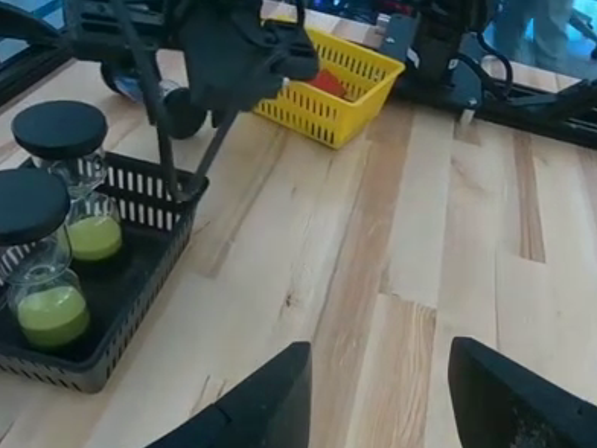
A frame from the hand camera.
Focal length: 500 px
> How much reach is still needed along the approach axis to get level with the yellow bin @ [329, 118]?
366 mm more.
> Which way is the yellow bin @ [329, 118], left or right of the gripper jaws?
The yellow bin @ [329, 118]? left.
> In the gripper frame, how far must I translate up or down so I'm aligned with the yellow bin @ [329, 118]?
You'd move 35 mm up.
